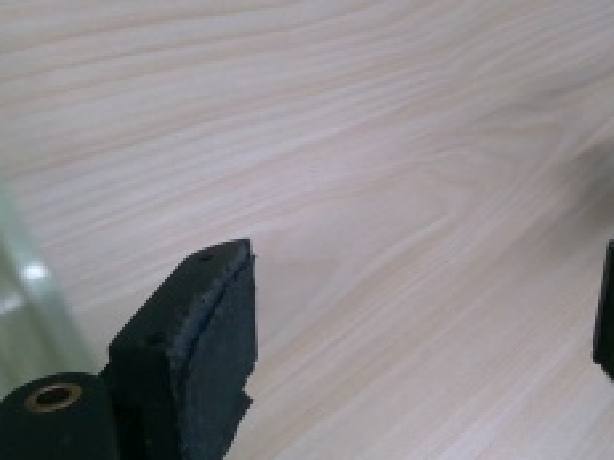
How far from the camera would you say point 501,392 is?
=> about 246 millimetres
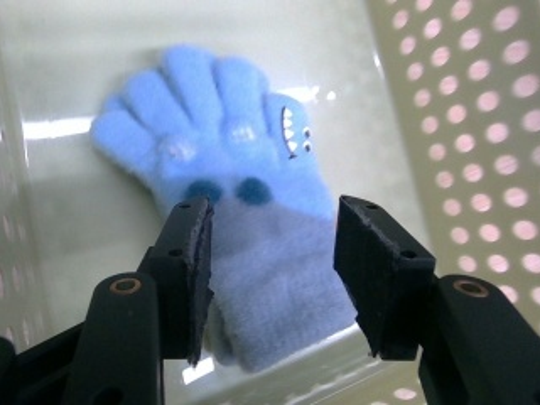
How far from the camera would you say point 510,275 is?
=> about 180 millimetres
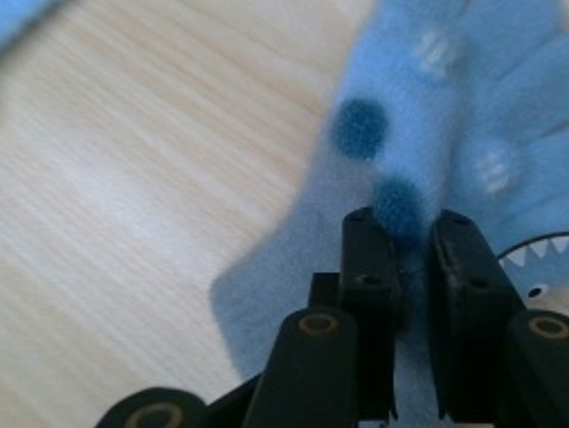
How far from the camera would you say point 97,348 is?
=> about 147 millimetres
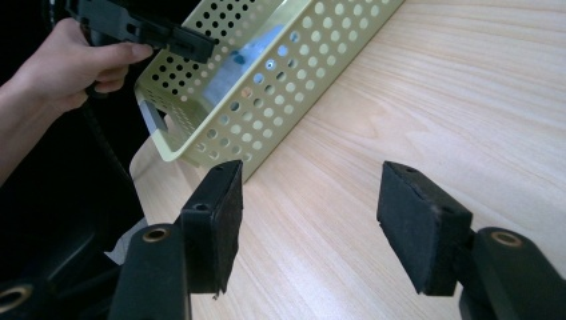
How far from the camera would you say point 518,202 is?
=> about 161 millimetres
